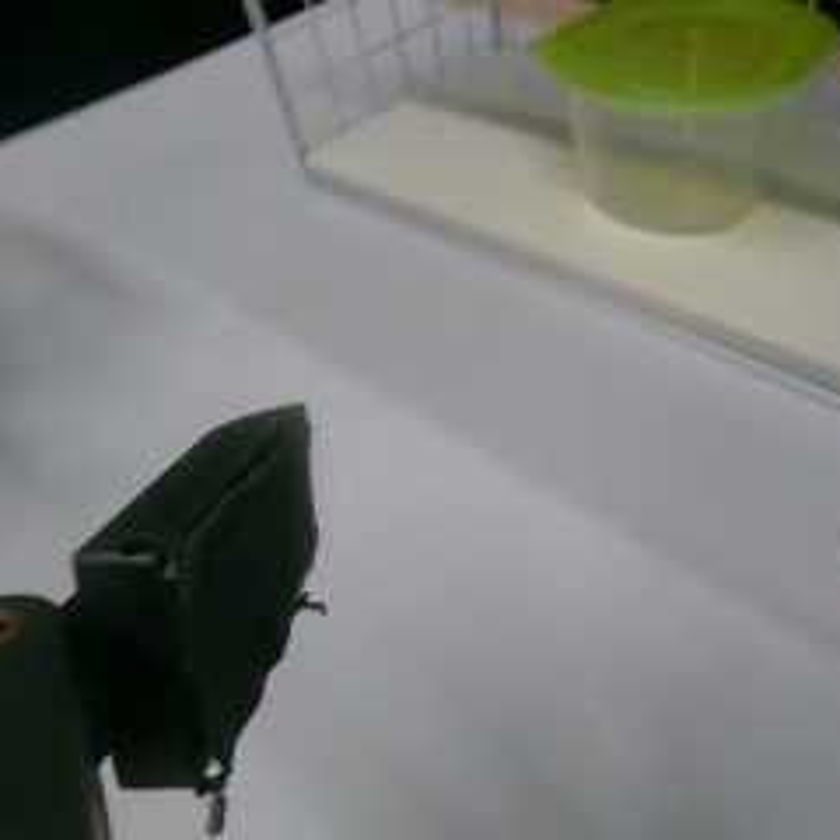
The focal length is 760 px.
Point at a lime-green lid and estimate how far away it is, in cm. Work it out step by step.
Position in the image: (659, 54)
Endpoints: (537, 54), (834, 54)
Span in the image = 834 - 537 = 297 px
Physical span ~ 10.5 cm
Depth = focal length * physical span / span in the image = 760 * 10.5 / 297 = 26.9 cm
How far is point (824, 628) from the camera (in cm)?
19.9
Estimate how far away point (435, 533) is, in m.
0.23
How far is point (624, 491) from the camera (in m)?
0.24
